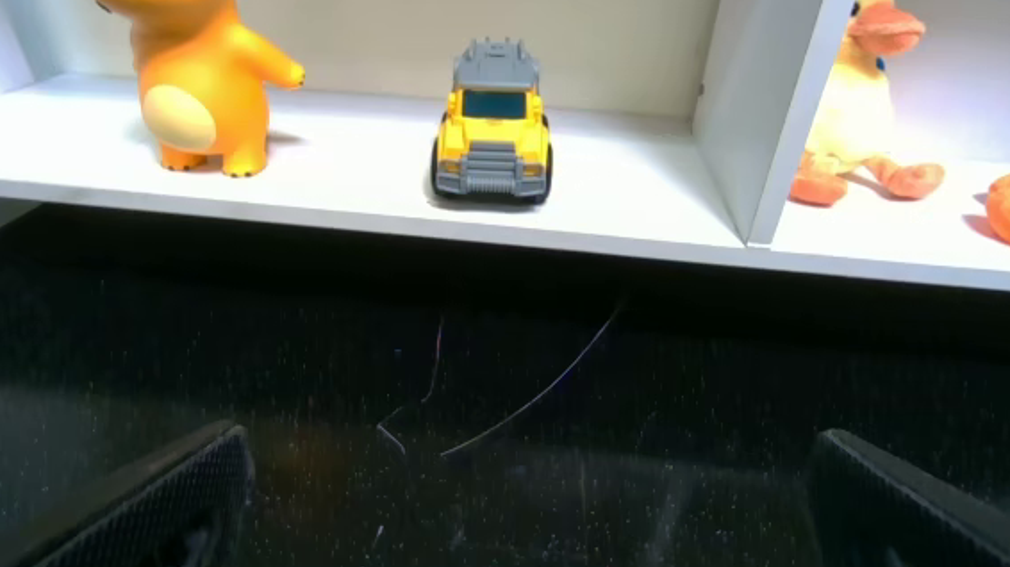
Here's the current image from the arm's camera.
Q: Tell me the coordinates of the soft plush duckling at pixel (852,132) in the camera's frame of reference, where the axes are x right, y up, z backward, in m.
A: (0.208, 0.090, -0.332)
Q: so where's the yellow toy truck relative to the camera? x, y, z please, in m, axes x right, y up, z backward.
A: (-0.001, 0.071, -0.286)
